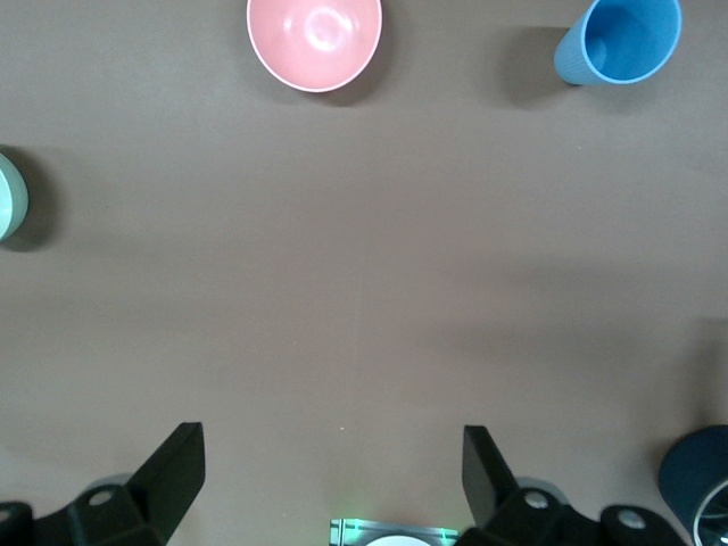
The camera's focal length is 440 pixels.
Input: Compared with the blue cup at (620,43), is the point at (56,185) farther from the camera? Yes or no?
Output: yes
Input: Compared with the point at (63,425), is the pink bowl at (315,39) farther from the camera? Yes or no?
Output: no
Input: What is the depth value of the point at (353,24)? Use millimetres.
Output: 465 mm
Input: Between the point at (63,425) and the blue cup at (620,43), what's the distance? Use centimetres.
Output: 87.1 cm
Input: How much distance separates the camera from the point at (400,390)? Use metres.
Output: 0.599 m
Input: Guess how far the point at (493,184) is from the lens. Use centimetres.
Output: 51.8 cm
